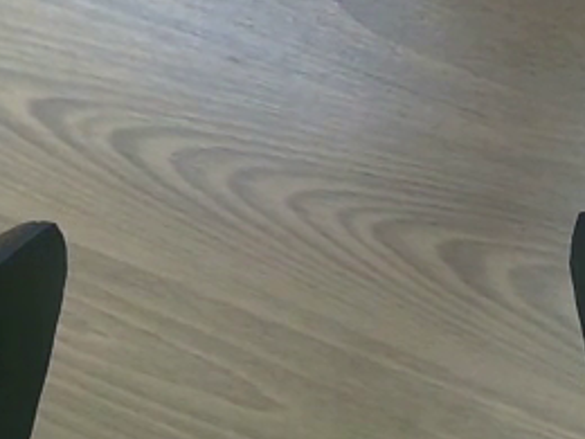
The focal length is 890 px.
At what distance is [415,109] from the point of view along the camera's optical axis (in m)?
0.244

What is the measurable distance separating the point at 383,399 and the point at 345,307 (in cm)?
3.4

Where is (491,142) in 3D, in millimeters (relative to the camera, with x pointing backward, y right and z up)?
(-240, 55, 21)

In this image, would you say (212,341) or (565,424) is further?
(212,341)

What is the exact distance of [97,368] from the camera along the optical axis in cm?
32.4

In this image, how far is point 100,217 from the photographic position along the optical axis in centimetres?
29.7

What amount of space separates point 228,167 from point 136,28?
5.0cm

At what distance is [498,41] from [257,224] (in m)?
0.094

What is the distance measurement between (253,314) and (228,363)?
23 mm

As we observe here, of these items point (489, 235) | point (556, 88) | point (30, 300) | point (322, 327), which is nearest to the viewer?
point (30, 300)

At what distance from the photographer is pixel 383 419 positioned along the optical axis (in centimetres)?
29.1

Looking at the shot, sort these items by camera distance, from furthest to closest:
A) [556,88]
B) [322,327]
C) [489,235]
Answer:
1. [322,327]
2. [489,235]
3. [556,88]

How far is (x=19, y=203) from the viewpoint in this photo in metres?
0.306

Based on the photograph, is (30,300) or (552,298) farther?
(552,298)

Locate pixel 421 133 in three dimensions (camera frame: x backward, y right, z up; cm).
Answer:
(-24.6, 3.6, 2.4)

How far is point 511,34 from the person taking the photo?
0.226m

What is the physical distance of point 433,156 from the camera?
0.248 meters

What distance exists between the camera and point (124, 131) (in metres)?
0.280

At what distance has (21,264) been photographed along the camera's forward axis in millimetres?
135

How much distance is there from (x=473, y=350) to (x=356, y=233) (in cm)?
5.0

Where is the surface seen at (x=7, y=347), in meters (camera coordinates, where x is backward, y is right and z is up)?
(-0.130, -0.040, -0.018)

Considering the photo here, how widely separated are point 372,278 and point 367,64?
66 mm

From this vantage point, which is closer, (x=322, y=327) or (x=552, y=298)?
(x=552, y=298)
